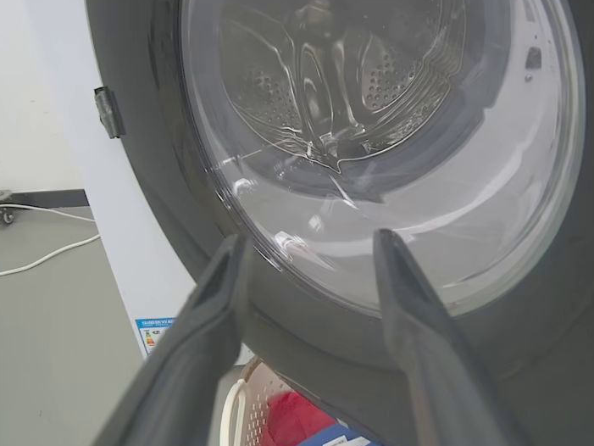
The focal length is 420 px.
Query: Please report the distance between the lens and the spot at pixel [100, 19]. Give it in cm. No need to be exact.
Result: 35 cm.
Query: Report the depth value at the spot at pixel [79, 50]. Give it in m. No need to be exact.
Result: 0.40 m.
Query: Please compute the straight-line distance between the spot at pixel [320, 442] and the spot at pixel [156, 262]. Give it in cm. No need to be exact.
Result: 29 cm.
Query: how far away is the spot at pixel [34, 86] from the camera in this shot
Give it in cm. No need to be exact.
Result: 99 cm.
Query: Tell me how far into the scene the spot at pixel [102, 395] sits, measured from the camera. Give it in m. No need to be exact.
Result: 0.67 m.
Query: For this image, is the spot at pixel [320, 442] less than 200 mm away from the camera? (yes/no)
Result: No.
